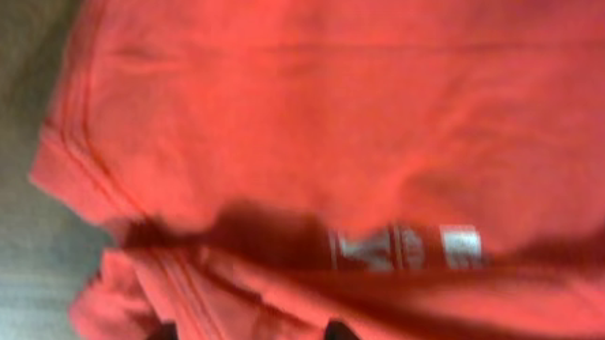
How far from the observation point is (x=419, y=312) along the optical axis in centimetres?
19.1

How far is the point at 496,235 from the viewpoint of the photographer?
0.706ft

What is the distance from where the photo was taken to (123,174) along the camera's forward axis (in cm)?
17.5

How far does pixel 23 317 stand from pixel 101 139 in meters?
0.110

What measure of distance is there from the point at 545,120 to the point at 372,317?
0.116m

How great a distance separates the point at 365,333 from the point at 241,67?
0.406ft

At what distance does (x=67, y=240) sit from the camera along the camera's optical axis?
0.651ft

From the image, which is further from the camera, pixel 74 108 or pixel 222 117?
pixel 222 117

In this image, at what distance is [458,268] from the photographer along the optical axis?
202 millimetres

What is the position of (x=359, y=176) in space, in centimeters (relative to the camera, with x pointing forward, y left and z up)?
(20.5, -2.5, -0.3)

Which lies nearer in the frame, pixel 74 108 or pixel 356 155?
pixel 74 108

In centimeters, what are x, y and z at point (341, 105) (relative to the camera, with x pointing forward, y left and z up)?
(19.8, -1.6, 2.8)

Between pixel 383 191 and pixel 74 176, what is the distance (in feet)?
0.440

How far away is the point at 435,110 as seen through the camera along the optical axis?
202 millimetres

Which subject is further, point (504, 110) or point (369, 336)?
point (504, 110)

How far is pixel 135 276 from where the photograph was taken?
177 mm

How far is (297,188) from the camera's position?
0.203 meters

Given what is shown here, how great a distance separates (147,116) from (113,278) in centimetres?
7.0

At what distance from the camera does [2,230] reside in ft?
0.638

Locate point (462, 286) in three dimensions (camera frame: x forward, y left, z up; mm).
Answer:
(196, -68, -50)
